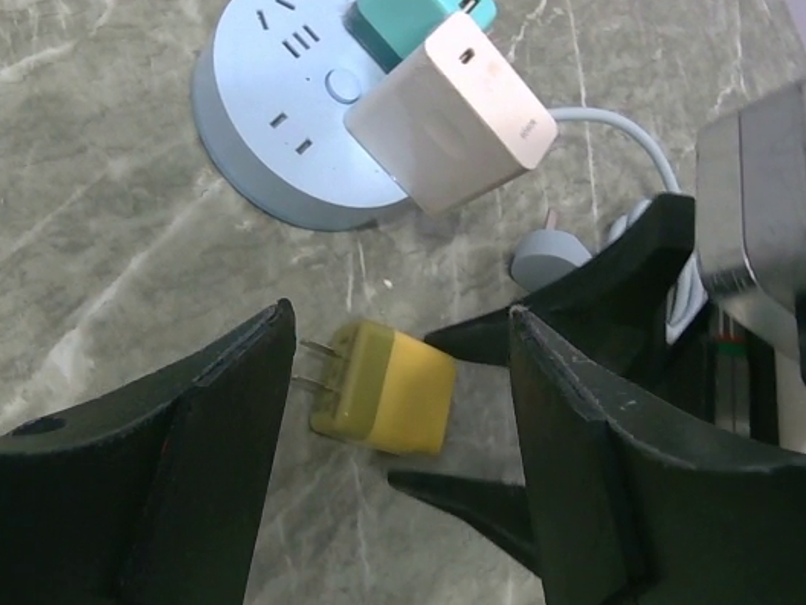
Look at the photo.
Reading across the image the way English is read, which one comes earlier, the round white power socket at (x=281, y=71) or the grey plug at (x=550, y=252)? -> the round white power socket
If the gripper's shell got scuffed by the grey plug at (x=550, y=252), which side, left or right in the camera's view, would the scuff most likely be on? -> right
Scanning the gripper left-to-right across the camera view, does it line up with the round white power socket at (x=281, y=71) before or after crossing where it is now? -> before
